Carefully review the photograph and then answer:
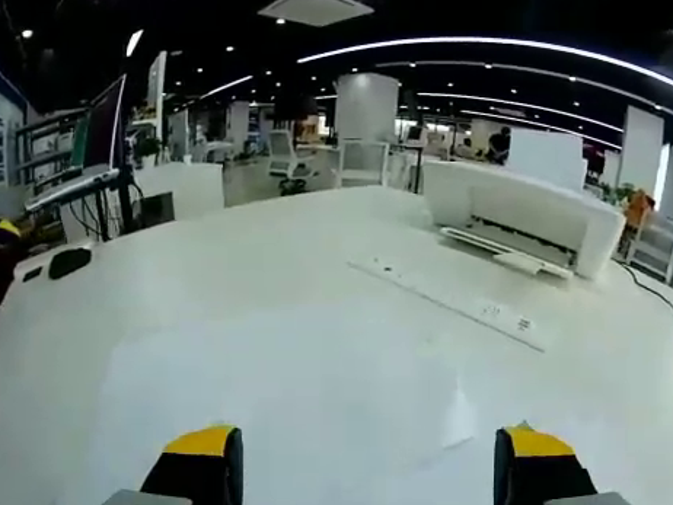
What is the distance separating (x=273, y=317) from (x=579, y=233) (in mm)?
538

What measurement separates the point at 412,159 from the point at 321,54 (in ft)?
9.240

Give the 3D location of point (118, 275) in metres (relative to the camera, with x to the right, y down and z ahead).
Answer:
(-0.345, 0.023, 0.395)

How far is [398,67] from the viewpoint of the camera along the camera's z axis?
5277mm

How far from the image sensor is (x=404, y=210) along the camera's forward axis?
0.808m

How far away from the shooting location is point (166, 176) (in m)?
1.842

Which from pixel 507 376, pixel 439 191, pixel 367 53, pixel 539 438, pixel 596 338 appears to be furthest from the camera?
pixel 367 53

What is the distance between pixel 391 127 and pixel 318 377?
20.416 ft

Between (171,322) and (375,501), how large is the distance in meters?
0.268

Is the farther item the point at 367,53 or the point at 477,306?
the point at 367,53

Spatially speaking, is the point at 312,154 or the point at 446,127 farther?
the point at 446,127

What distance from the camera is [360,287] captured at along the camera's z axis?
386 mm

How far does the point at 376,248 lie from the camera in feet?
1.701

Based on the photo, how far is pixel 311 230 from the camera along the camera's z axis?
1.976 ft

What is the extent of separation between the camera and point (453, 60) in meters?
4.452

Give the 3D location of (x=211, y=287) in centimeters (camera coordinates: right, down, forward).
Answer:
(-16.0, 4.1, 37.0)

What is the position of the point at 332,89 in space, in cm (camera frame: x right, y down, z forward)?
(-14.2, -329.2, 555.2)

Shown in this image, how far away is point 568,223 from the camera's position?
447mm

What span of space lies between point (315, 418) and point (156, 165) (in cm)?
340.8

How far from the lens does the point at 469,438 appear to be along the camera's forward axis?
0.559ft

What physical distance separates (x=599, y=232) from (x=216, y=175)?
2.137m

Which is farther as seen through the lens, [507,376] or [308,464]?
[507,376]

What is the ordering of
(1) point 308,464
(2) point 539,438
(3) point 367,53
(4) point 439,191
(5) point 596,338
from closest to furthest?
1. (2) point 539,438
2. (1) point 308,464
3. (5) point 596,338
4. (4) point 439,191
5. (3) point 367,53
